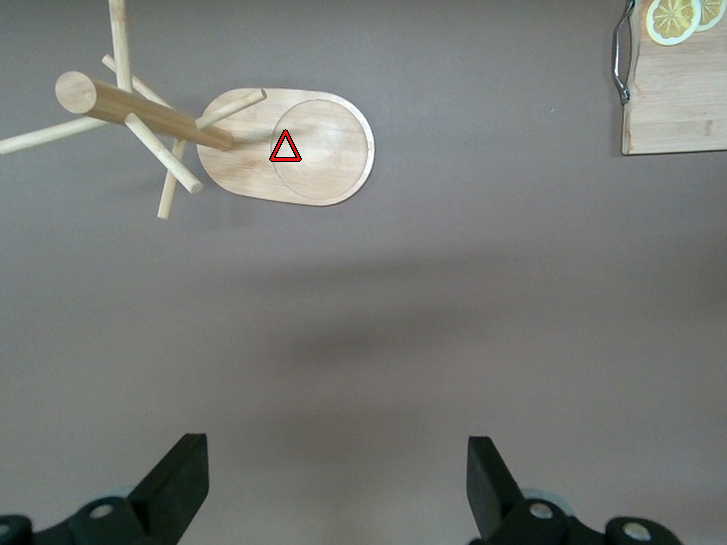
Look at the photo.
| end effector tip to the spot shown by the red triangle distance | 44.1 cm |
